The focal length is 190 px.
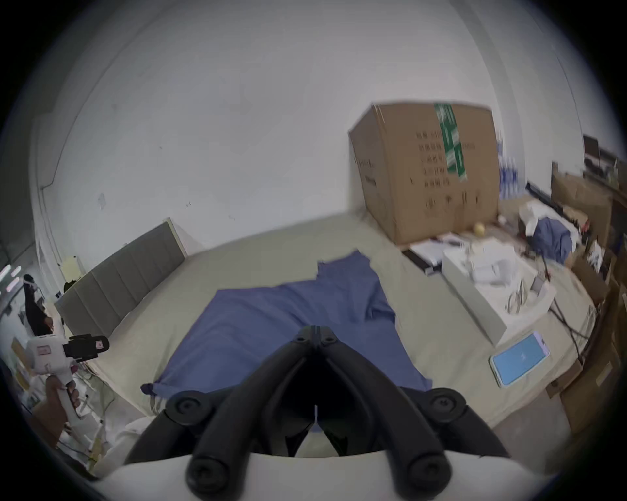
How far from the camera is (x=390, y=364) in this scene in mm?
286

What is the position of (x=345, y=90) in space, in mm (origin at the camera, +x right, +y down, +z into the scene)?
(197, -983, 852)

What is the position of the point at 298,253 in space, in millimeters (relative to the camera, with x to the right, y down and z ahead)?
(-64, 12, 828)

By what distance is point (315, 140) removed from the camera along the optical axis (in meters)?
1.017

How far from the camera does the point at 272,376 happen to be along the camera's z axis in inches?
2.45

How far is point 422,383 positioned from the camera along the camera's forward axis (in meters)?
0.231

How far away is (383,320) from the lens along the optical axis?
38.0 cm

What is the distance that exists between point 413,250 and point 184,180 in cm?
154.4

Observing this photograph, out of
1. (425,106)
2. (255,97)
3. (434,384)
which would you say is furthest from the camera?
(255,97)

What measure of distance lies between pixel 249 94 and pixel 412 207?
3.876 ft

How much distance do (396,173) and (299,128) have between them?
764 millimetres

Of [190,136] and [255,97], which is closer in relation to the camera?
[255,97]

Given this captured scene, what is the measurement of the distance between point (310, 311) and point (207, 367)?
0.307m

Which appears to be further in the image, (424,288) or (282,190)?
(282,190)

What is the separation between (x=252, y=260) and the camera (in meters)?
0.909

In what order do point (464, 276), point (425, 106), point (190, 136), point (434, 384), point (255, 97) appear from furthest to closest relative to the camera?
1. point (190, 136)
2. point (255, 97)
3. point (425, 106)
4. point (464, 276)
5. point (434, 384)

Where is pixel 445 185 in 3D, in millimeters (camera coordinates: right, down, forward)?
(467, -232, 523)

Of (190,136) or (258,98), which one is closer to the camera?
(258,98)

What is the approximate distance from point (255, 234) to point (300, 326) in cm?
102.6

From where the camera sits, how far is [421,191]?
1.794ft

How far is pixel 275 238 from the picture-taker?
43.68 inches

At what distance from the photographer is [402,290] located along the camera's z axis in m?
0.450

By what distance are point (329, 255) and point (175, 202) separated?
1352mm
